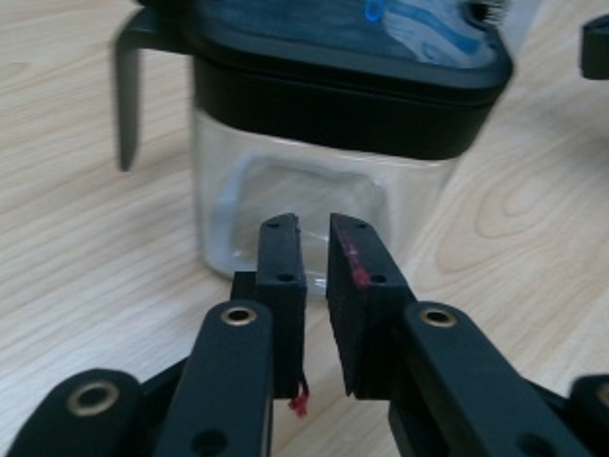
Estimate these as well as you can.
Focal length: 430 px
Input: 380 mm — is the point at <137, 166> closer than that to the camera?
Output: yes
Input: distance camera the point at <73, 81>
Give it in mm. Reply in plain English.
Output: 212 mm, roughly.
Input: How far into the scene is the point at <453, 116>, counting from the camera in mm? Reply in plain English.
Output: The depth is 95 mm.
